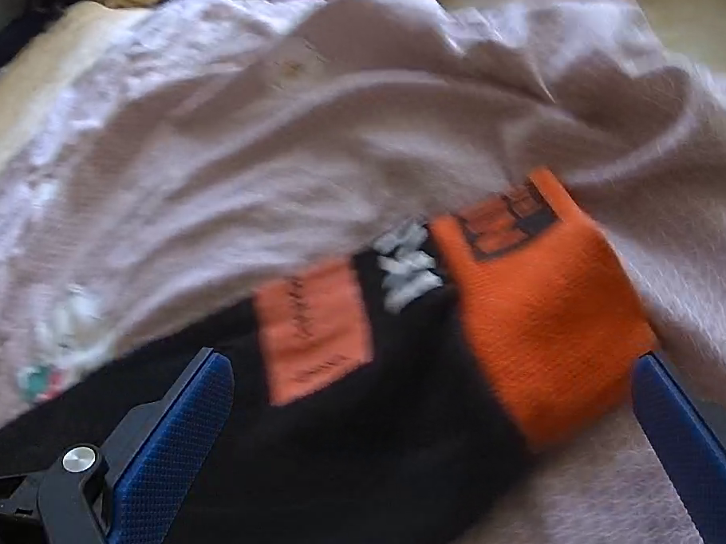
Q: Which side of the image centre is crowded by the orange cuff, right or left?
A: right
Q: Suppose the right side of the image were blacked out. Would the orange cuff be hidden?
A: yes
